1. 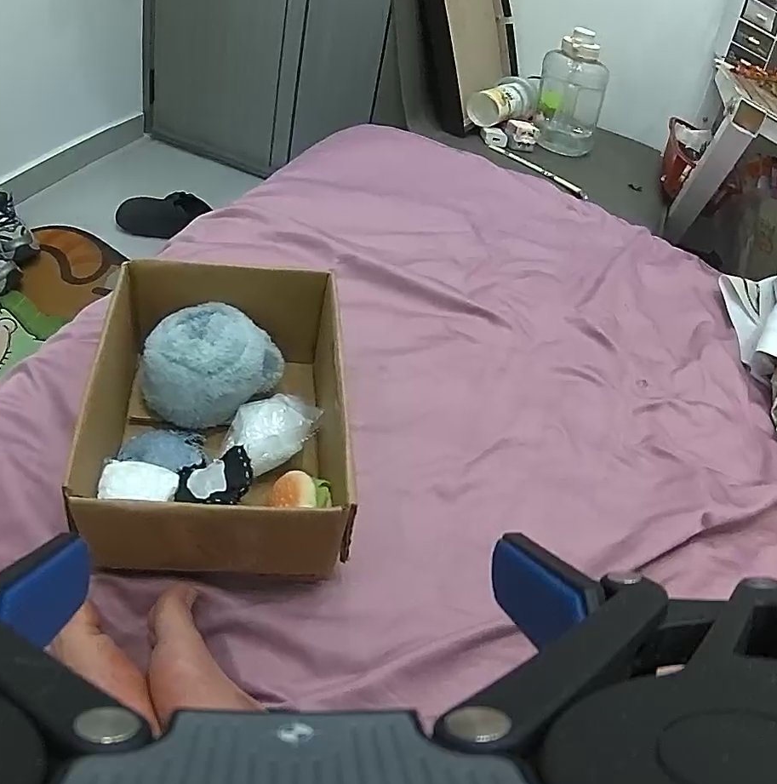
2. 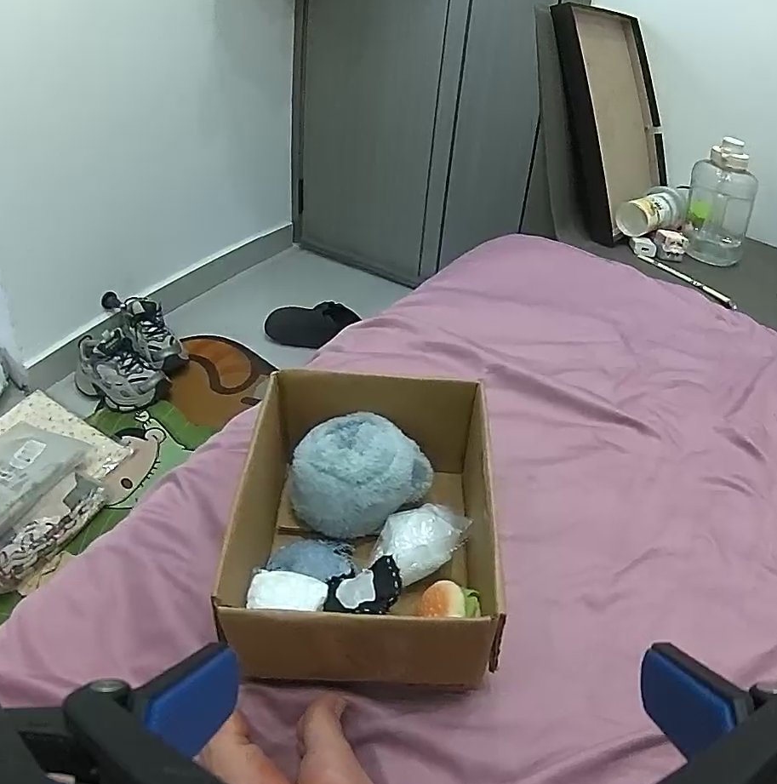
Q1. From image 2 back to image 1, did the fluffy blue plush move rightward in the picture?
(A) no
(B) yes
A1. A

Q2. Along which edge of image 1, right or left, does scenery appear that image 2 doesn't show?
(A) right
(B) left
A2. A

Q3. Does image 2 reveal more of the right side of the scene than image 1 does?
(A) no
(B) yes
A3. A

